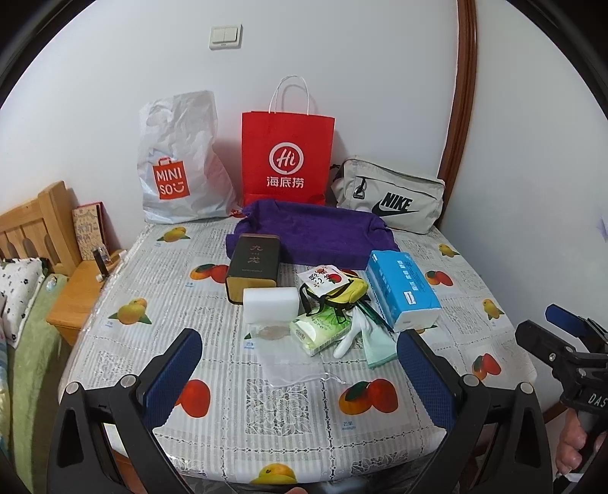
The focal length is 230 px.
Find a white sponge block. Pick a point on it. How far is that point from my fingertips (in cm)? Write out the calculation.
Where the fingertips would meet: at (299, 324), depth ~ 13.1 cm
White sponge block: at (270, 308), depth ~ 32.8 cm
Forward = object depth - fingertip depth = 32.8 - 13.1 = 19.7 cm
Right of the fingertips ~ -4.2 cm
Down from the fingertips ~ 2.9 cm
Straight-line distance = sqrt(forward**2 + right**2 + down**2) = sqrt(19.7**2 + (-4.2)**2 + 2.9**2) = 20.4 cm
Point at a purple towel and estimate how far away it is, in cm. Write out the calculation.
Location: (311, 231)
Edge pixels: (234, 228), (396, 243)
Span in pixels = sqrt((396 - 234)**2 + (243 - 228)**2) = 163 px
Real span ~ 36.4 cm
Depth = focal length * real span / span in pixels = 230 * 36.4 / 163 = 51.4 cm
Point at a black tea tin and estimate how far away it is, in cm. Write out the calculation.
Location: (254, 268)
Edge pixels: (228, 267), (278, 272)
Span in pixels = sqrt((278 - 228)**2 + (272 - 267)**2) = 50 px
Real span ~ 7.9 cm
Depth = focal length * real span / span in pixels = 230 * 7.9 / 50 = 36.3 cm
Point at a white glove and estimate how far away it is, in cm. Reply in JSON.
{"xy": [351, 331], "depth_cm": 30.9}
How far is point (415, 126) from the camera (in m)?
0.629
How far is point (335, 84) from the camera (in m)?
0.532
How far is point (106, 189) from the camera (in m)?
0.581
